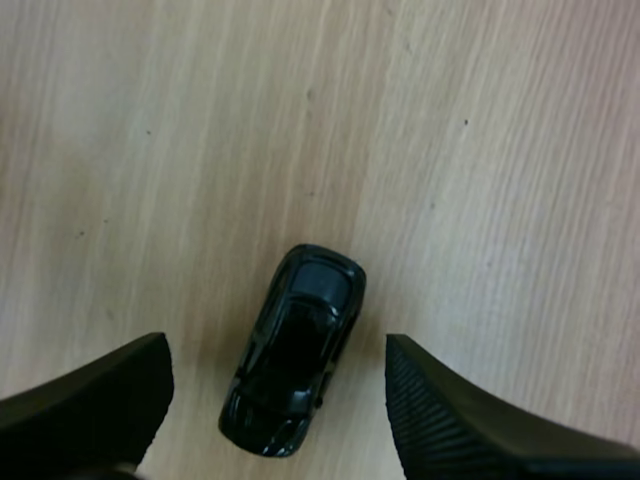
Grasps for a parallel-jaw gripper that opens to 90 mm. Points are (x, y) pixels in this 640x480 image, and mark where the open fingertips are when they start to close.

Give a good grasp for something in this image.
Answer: [[219, 316], [365, 372]]

